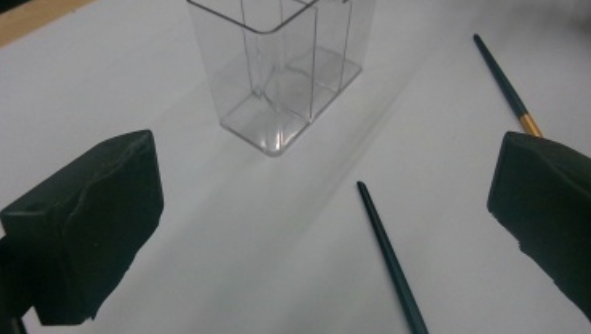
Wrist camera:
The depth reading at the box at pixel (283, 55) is 7.4 inches.
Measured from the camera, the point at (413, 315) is 7.3 inches away.
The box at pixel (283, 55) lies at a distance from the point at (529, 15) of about 12.9 inches.
